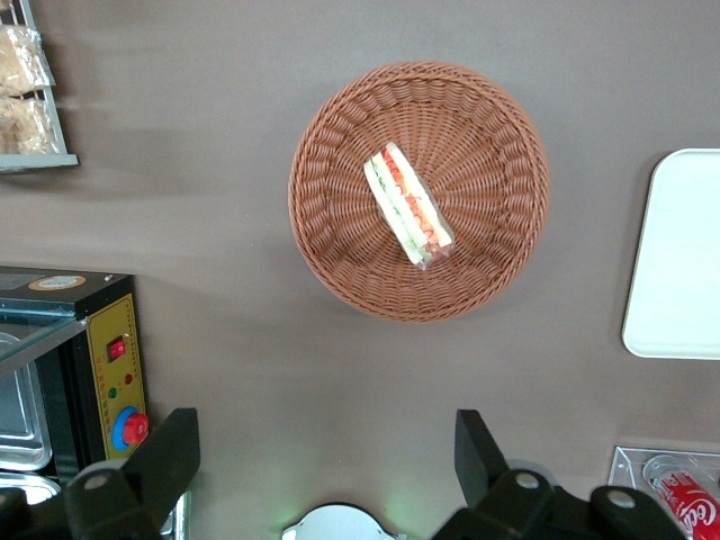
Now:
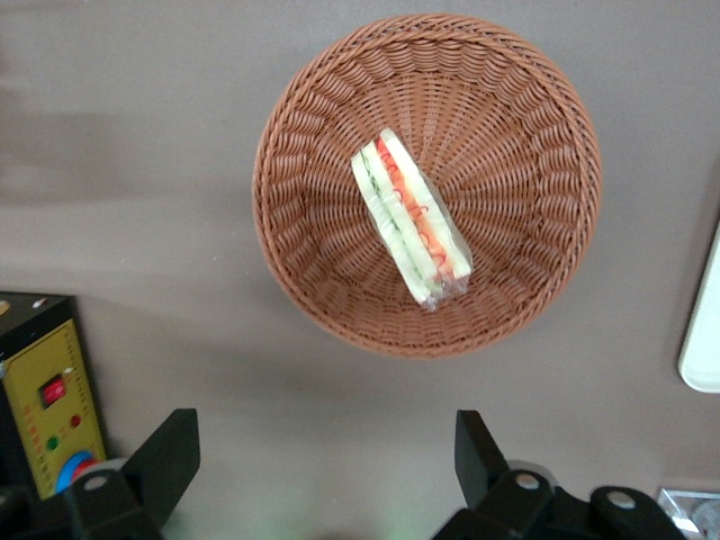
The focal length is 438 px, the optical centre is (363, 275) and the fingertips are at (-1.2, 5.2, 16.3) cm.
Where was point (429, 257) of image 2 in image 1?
[421, 232]
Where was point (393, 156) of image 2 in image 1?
[395, 162]
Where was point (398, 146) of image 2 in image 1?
[399, 154]
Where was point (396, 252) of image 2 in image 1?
[397, 230]
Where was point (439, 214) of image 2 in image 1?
[429, 202]
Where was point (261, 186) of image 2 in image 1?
[296, 183]
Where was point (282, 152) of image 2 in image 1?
[312, 158]
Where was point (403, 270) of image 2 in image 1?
[402, 242]
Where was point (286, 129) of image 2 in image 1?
[316, 141]
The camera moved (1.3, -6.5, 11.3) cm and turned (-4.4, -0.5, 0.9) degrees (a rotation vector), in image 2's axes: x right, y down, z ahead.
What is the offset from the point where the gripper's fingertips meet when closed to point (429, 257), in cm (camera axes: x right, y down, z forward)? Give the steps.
In image 1: (421, 232)
Lens distortion: small
Corrected for the turn = (421, 232) rotated by (4.4, 0.5, -0.9) degrees = (425, 197)
Parallax in y = 197 - 257 = -60 px
Pixels from centre = 197 - 275 = -78 px
Depth = (focal length · move down - pixels from centre · move ahead) / parallax = (438 · (-6.5) - (-78) · 11.3) / (-60) = (-2847 - (-881.4)) / (-60) = -1965.6 / (-60) = 32.8 cm
Right of the camera = (x - centre x) · depth / focal length = (429 - 363) · 32.8 / 438 = 4.9 cm
Down from the camera = (y - centre y) · depth / focal length = (257 - 275) · 32.8 / 438 = -1.3 cm
From the fingertips = (right, down, depth) - fingertips = (4.9, -1.3, 32.8) - (-1.2, 5.2, 16.3) = (6.1, -6.5, 16.5) cm
Would the fingertips close on that exact spot? no
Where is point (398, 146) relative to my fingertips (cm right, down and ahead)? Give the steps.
In image 1: (399, 154)
Lens distortion: small
Corrected for the turn = (399, 154) rotated by (4.4, 0.5, -0.9) degrees = (402, 116)
Parallax in y = 116 - 146 = -30 px
Pixels from centre = 116 - 275 = -159 px
Depth = (focal length · move down - pixels from centre · move ahead) / parallax = (438 · (-6.5) - (-159) · 11.3) / (-30) = (-2847 - (-1796.7)) / (-30) = -1050.3 / (-30) = 35.0 cm
Right of the camera = (x - centre x) · depth / focal length = (398 - 363) · 35.0 / 438 = 2.8 cm
Down from the camera = (y - centre y) · depth / focal length = (146 - 275) · 35.0 / 438 = -10.3 cm
From the fingertips = (right, down, depth) - fingertips = (2.8, -10.3, 35.0) - (-1.2, 5.2, 16.3) = (4.0, -15.5, 18.7) cm
Would the fingertips close on that exact spot? no
